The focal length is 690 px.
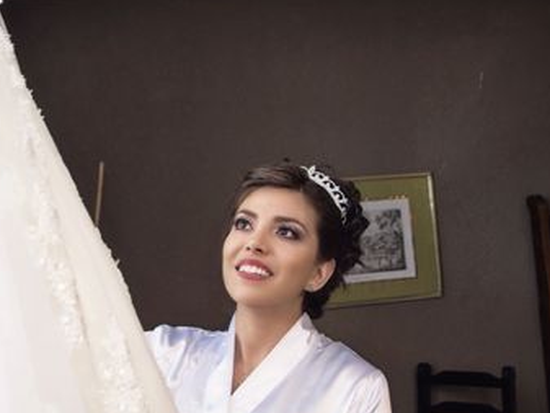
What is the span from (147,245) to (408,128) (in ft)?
4.95

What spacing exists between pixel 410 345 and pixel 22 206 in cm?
305

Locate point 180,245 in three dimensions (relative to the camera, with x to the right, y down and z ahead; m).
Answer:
(-0.46, 0.19, 3.29)

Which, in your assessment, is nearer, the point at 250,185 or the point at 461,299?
the point at 250,185

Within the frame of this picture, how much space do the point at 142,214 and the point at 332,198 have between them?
1734 mm

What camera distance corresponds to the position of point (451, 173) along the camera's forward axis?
378cm

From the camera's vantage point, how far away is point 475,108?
3.85m

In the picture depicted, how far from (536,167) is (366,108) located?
1.01m

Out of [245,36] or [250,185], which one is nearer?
[250,185]

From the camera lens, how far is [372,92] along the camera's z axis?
368 cm

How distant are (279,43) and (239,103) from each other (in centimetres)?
39

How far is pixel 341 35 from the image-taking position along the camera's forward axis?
12.0 ft

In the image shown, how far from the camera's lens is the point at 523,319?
3.81 m

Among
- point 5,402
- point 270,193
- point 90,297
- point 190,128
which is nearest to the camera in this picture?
point 5,402

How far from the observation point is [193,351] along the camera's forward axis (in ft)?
5.79

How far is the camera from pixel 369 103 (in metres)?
3.67

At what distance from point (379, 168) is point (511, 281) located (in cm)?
93

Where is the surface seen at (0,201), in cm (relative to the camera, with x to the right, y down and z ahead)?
(-33, -1, 78)

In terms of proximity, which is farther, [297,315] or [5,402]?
[297,315]

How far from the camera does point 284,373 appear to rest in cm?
158

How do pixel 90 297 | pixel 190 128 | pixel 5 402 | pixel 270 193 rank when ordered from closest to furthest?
pixel 5 402
pixel 90 297
pixel 270 193
pixel 190 128

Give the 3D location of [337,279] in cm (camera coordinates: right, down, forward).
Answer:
(15, 19, 180)

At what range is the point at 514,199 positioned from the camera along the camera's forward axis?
3874 mm
